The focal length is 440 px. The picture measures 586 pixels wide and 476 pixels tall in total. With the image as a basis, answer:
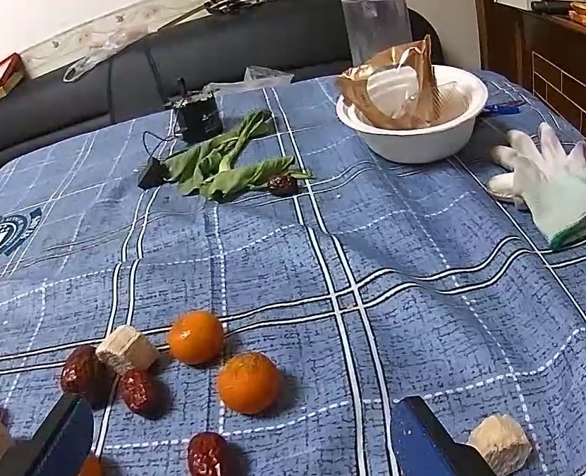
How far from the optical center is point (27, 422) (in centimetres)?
21.7

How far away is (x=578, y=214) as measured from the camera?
0.262 meters

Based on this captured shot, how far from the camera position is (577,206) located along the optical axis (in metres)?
0.266

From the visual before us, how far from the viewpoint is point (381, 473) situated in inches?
6.72

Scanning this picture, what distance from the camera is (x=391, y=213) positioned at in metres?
0.324

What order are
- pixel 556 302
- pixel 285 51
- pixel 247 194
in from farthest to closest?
pixel 285 51, pixel 247 194, pixel 556 302

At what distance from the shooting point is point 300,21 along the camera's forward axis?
1.256m

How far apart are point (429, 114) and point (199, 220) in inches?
9.01

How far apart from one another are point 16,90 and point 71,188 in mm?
1256

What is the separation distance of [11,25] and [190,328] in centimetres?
182.8

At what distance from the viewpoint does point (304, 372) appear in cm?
22.8

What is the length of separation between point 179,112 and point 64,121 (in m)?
1.069

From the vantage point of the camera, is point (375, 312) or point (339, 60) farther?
point (339, 60)

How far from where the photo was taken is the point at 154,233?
0.364 meters

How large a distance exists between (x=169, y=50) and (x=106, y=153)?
0.839 m

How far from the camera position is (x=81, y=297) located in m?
0.311

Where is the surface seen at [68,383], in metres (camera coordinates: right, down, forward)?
(-0.127, 0.082, 0.213)

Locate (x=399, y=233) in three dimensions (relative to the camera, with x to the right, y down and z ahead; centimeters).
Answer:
(7.7, -0.4, 30.7)

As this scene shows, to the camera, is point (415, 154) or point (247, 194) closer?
point (415, 154)

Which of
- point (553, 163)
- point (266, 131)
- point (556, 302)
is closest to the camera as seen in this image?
point (556, 302)

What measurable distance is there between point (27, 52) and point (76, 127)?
1.698 ft

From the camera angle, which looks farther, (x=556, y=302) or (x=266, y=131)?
(x=266, y=131)

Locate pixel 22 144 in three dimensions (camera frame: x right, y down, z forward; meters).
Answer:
(-0.996, -0.379, 1.374)
